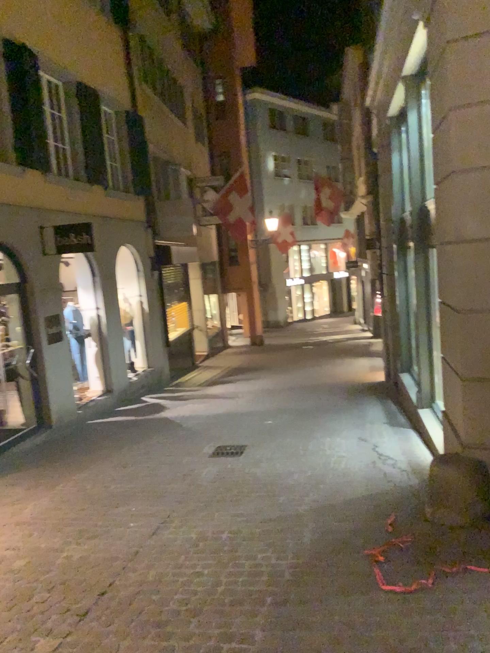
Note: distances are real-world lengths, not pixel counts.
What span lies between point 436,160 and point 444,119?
0.27 meters

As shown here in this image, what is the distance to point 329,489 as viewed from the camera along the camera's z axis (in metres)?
4.57

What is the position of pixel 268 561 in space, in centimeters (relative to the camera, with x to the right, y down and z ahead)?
(15, 152, 341)

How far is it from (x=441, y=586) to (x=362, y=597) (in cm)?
42

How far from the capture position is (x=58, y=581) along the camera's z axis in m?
3.39

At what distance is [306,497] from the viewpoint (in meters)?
4.45

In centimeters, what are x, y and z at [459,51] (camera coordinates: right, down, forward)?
(137, -171, 345)

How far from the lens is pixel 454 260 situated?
357 cm

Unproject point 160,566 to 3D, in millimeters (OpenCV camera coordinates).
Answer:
(-533, 1585, 3480)

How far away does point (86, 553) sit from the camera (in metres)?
3.76

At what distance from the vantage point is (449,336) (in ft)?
12.2

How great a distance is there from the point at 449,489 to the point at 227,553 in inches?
60.8

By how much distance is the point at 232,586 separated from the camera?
3.14 metres

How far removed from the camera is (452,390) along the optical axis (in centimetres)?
374

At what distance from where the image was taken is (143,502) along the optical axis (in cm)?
463
